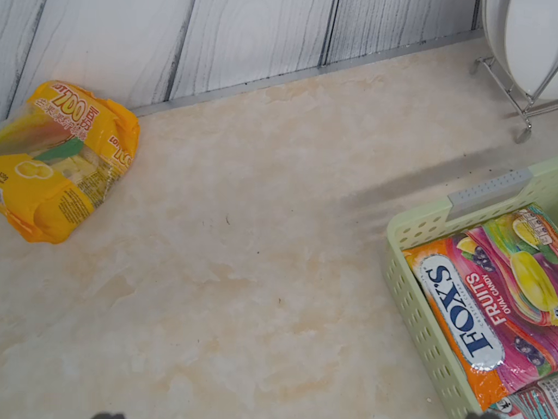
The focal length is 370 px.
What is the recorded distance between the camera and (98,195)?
1.359ft

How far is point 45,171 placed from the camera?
0.392 m

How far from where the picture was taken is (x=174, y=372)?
0.341m

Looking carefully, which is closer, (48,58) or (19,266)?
(19,266)

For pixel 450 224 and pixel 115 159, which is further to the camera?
pixel 115 159

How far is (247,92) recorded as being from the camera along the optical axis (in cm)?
50.4

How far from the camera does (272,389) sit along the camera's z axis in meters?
0.328

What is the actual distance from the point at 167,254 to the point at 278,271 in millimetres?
123

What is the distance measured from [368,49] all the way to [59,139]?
426 millimetres

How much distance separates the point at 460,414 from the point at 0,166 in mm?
484

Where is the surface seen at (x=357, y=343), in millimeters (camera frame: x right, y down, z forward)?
(74, 119, 342)

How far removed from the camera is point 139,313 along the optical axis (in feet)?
1.211

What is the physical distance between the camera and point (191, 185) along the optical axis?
0.437 metres

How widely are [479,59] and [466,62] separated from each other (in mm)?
31

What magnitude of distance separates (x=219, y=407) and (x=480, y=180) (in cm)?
35.7

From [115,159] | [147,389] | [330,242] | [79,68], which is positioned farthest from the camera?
[79,68]

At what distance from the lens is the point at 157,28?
44.4 centimetres

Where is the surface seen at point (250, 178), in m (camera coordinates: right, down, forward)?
(-0.033, -0.033, 0.436)

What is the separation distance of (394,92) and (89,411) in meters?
0.480

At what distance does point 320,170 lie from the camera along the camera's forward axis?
43.6 centimetres

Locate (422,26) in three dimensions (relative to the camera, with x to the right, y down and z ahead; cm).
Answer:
(20.9, -24.6, 53.0)

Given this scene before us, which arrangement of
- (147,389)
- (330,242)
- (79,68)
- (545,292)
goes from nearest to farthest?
(545,292), (147,389), (330,242), (79,68)

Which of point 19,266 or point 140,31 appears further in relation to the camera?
point 140,31
